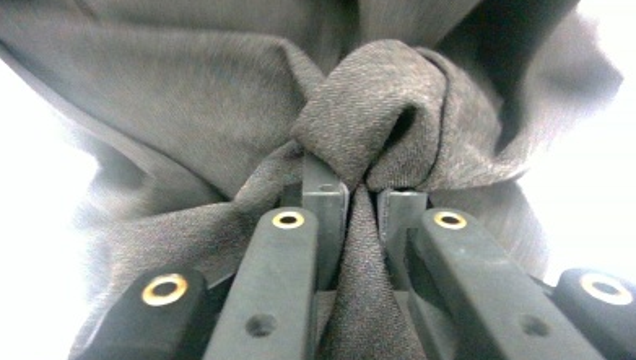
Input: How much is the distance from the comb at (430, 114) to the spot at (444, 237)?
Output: This image doesn't seem to have a comb in it.
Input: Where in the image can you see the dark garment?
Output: (226, 109)
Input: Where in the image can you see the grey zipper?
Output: I'd need a view that shows the grey zipper, and this one doesn't.
